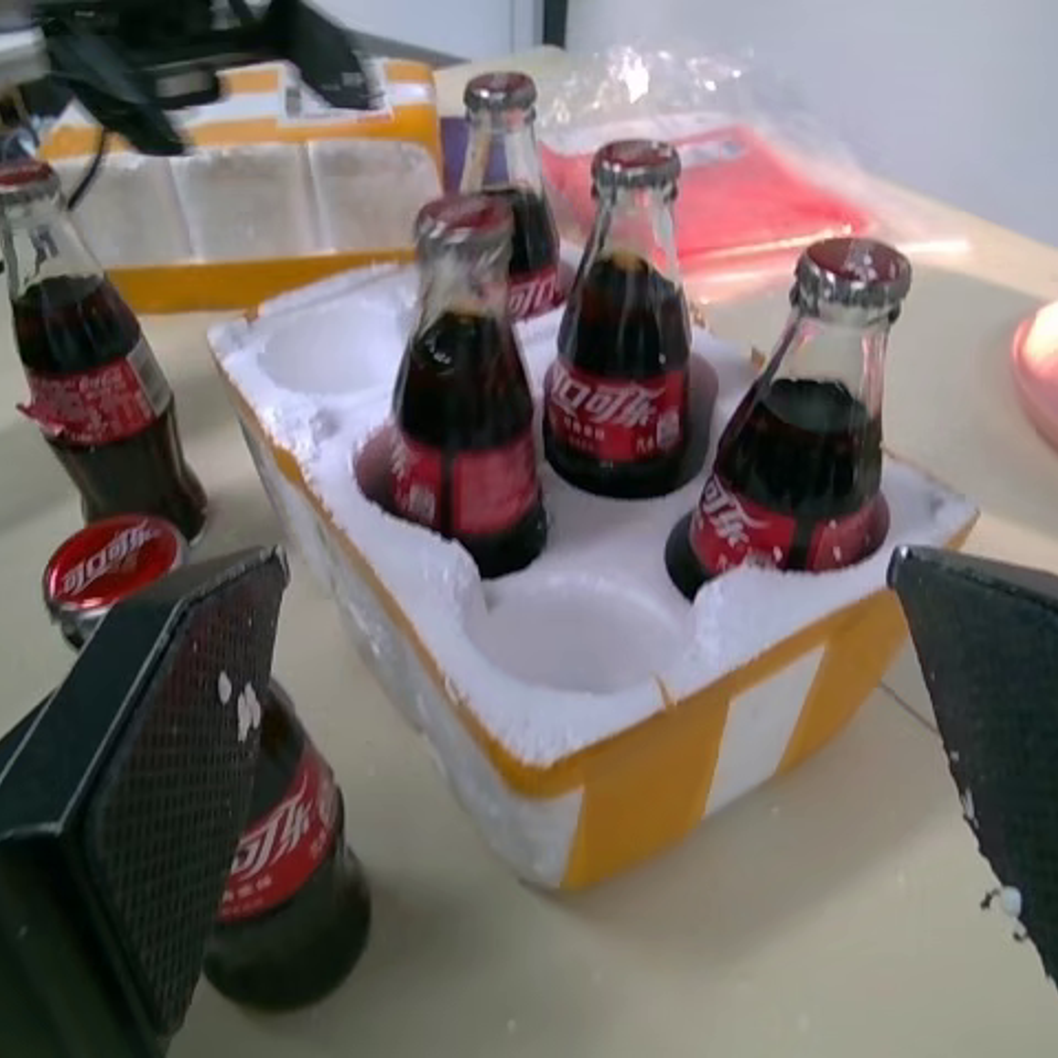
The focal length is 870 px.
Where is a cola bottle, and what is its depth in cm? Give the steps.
Location: (102, 397)
Endpoints: (28, 385), (139, 330)
Span in the image = sqrt((139 - 28)^2 + (385 - 330)^2) = 124 px
True span ≈ 4.8 cm
Distance from the camera = focal length * true span / span in the image = 870 * 4.8 / 124 = 33.7 cm
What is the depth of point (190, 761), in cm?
7.3
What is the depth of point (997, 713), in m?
0.082
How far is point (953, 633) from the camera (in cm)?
9.0
